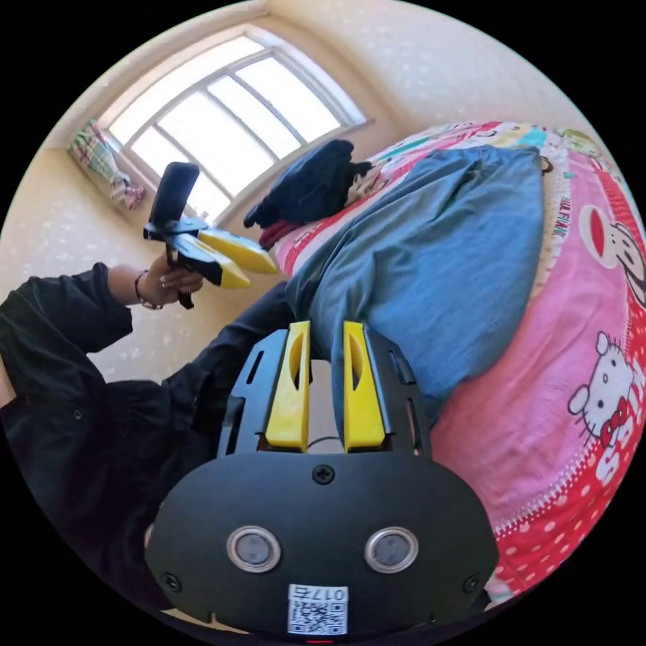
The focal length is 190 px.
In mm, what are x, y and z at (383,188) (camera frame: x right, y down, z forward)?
(181, -414, 446)

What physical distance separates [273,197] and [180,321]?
2.903ft

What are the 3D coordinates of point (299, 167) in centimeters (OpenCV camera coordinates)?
(-6.6, -48.3, 43.8)

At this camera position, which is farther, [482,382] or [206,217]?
[206,217]

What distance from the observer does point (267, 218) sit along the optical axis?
0.649m

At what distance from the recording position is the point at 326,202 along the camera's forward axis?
500 millimetres

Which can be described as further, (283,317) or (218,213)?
(218,213)

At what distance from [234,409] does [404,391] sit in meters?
0.071

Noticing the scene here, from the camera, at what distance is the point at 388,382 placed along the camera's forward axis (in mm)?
77

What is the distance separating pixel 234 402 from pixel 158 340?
39.13 inches

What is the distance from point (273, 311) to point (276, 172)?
4.850ft

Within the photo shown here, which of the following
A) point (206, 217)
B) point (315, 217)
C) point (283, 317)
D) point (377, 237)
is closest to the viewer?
point (377, 237)

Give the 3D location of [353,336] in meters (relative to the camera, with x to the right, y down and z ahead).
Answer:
(0.018, 0.004, 0.105)

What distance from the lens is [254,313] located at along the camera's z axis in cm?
41.6

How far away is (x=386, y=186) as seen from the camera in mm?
436

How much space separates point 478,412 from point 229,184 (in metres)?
1.933

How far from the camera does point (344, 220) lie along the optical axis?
0.417m

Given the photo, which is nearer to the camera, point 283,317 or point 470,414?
point 470,414

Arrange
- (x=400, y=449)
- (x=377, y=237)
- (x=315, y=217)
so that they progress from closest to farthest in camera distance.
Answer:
(x=400, y=449)
(x=377, y=237)
(x=315, y=217)

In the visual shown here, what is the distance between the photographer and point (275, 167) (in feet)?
3.984

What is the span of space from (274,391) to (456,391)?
0.117 metres

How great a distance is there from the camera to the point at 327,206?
503 millimetres

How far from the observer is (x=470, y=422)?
0.089 metres
